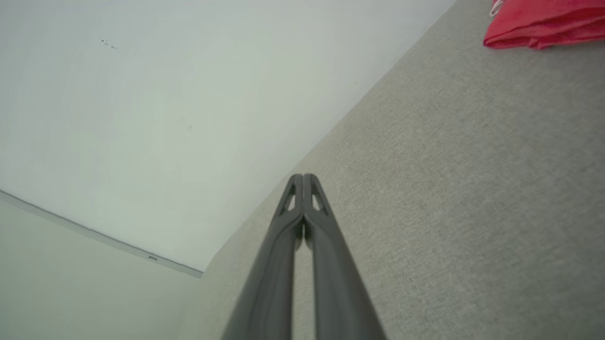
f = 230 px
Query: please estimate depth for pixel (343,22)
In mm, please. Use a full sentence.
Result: In camera coordinates, pixel (343,22) has a depth of 497 millimeters.
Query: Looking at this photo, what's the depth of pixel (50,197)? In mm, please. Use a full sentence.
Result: Pixel (50,197) appears at a camera distance of 875 millimeters.
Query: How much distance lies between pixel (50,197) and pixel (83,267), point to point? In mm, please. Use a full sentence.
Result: The direct distance between pixel (50,197) and pixel (83,267) works out to 310 millimeters.
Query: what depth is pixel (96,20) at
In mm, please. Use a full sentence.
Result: The z-distance from the camera to pixel (96,20) is 519 millimeters.
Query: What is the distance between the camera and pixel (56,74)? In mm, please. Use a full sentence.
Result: Pixel (56,74) lies at roughly 595 millimeters from the camera.
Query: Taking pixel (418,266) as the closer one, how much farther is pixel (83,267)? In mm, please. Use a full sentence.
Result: From the viewpoint, pixel (83,267) is farther than pixel (418,266) by approximately 698 millimeters.
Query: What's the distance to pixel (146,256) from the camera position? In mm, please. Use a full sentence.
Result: Along the camera's viewing axis, pixel (146,256) is 1043 millimeters out.
